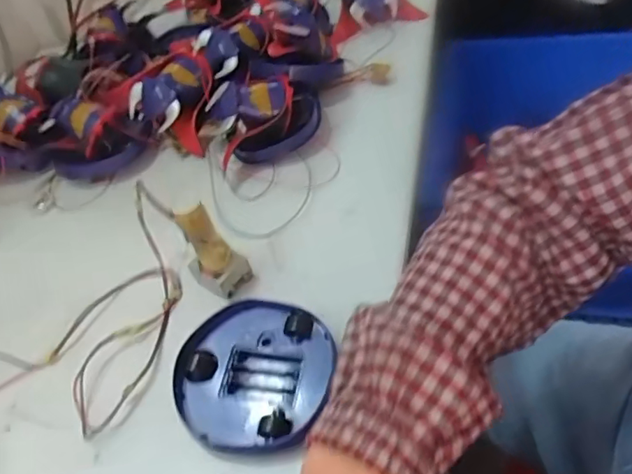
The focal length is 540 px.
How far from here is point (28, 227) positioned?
0.570 meters

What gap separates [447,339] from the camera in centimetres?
28.3

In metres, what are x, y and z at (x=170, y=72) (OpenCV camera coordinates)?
(-0.152, -0.174, 0.585)

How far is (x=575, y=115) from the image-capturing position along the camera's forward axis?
310 mm

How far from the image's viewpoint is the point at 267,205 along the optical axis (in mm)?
538

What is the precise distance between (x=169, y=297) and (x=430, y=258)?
0.820ft

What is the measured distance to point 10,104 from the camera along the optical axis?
0.604m

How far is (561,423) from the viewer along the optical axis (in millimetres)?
496

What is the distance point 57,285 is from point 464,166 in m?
0.692

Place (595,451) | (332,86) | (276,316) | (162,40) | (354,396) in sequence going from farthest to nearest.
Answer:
1. (162,40)
2. (332,86)
3. (595,451)
4. (276,316)
5. (354,396)

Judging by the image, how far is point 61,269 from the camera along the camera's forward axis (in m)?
0.524

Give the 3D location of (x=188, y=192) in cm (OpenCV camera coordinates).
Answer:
(-12.5, -4.4, 54.9)

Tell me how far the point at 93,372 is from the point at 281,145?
0.263m

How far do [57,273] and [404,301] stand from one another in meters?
0.361

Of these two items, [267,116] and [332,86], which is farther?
[332,86]

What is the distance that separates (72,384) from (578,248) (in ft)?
1.206

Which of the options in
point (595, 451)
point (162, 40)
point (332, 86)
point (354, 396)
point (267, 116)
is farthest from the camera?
point (162, 40)

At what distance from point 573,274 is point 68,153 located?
1.619 feet

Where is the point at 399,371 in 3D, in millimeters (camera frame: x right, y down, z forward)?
(42, 67, 266)

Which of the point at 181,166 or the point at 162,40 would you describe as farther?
the point at 162,40

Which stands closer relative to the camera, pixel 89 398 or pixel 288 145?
pixel 89 398

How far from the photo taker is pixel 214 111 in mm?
569

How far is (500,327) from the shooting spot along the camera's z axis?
0.297 m
